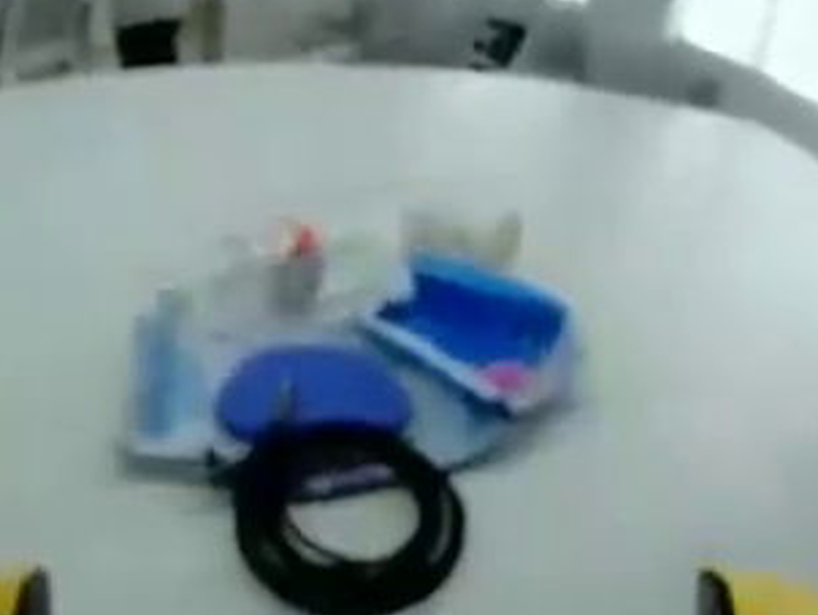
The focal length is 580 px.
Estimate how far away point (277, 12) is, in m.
2.75
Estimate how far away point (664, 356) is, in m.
0.42
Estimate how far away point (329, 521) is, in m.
0.27
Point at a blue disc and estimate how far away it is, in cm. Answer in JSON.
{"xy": [285, 383], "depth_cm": 32.3}
